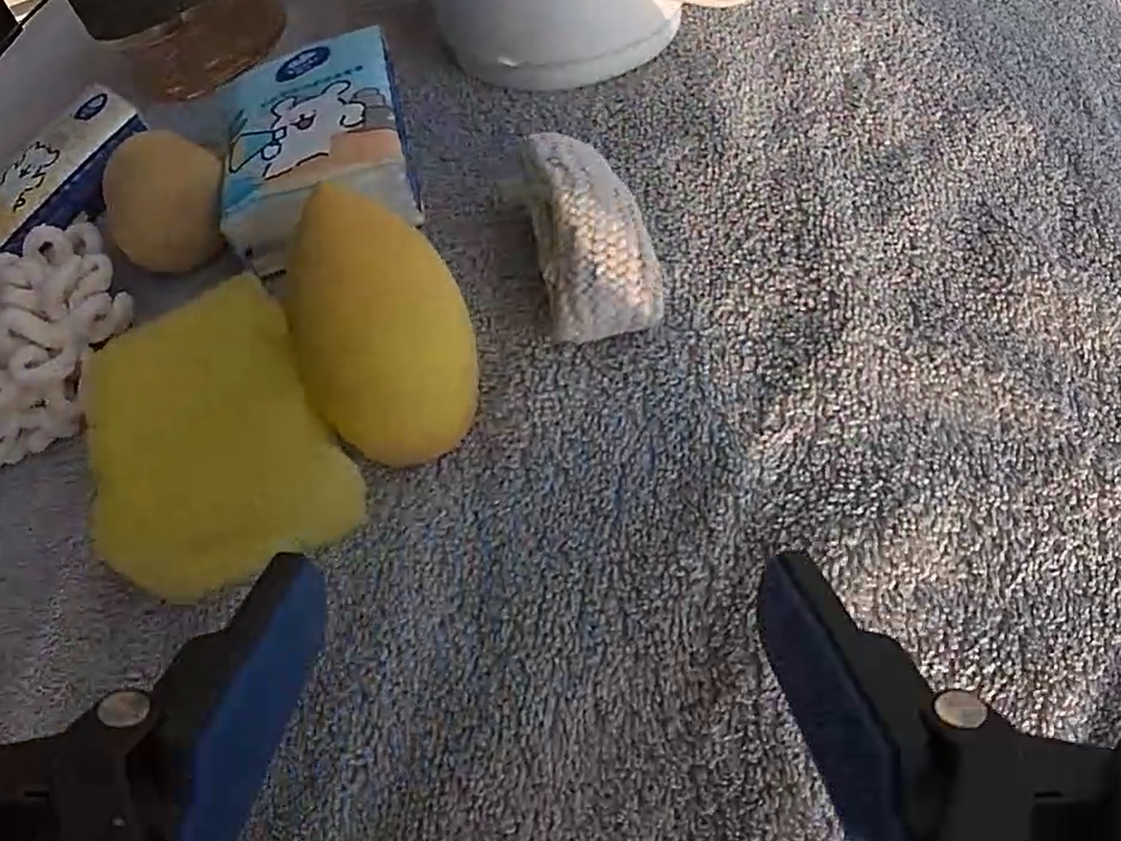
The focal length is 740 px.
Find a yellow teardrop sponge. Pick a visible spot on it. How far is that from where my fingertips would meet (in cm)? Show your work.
Where the fingertips would meet: pixel (545, 574), depth ≈ 12.9 cm
Yellow teardrop sponge: pixel (380, 321), depth ≈ 14.4 cm
Forward = object depth - fingertip depth = 14.4 - 12.9 = 1.5 cm
Right of the fingertips ≈ -3.3 cm
Down from the fingertips ≈ -4.7 cm
Straight-line distance = sqrt(forward^2 + right^2 + down^2) = sqrt(1.5^2 + (-3.3)^2 + (-4.7)^2) = 5.9 cm
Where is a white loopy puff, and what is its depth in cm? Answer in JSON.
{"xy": [34, 315], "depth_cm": 16.3}
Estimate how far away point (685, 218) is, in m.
0.185
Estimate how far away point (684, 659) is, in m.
0.130
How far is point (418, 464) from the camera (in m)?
0.157
